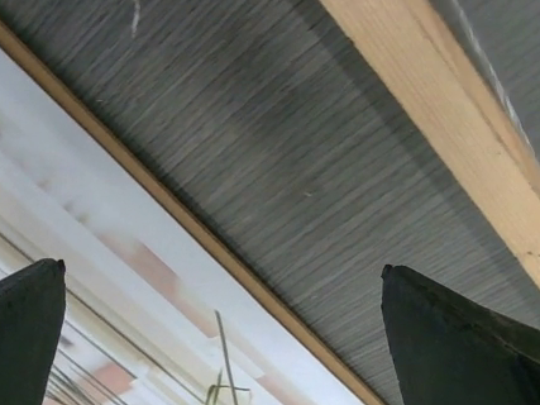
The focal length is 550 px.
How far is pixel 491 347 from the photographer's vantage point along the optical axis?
0.089 m

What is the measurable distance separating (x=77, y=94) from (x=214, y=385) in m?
0.127

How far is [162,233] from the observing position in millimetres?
184

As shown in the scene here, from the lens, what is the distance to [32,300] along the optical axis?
121 millimetres

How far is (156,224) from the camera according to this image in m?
0.182

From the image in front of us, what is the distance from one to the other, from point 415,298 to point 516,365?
0.139 ft

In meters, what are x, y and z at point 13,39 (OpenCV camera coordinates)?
(-0.074, -0.047, 0.153)

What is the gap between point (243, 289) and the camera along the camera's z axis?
0.194 meters

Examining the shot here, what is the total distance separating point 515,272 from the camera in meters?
0.190

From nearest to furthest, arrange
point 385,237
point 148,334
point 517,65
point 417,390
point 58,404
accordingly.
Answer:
1. point 417,390
2. point 517,65
3. point 385,237
4. point 148,334
5. point 58,404

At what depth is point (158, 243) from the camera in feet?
0.611

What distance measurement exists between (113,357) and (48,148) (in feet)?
0.305

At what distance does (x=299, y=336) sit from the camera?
20.6 centimetres

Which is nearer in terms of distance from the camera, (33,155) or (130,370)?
(33,155)

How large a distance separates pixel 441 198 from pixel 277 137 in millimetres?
56

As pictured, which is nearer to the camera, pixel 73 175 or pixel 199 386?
pixel 73 175

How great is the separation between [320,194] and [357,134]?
23 millimetres

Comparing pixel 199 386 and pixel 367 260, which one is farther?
pixel 199 386

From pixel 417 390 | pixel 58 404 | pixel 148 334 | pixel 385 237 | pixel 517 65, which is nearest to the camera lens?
pixel 417 390

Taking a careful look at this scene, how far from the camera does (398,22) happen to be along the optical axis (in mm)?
137

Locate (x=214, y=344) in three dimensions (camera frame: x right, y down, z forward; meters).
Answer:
(-0.022, 0.055, 0.209)

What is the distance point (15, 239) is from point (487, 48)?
163 millimetres

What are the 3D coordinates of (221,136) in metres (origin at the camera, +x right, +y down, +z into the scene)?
(-0.015, -0.020, 0.168)
